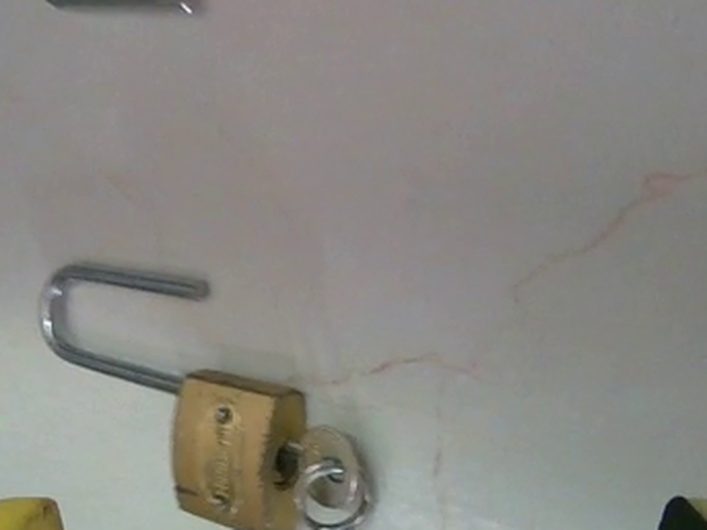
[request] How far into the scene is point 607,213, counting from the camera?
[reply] 12.7 cm
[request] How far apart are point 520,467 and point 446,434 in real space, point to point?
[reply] 1.5 cm
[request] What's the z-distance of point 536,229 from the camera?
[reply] 13.3 cm
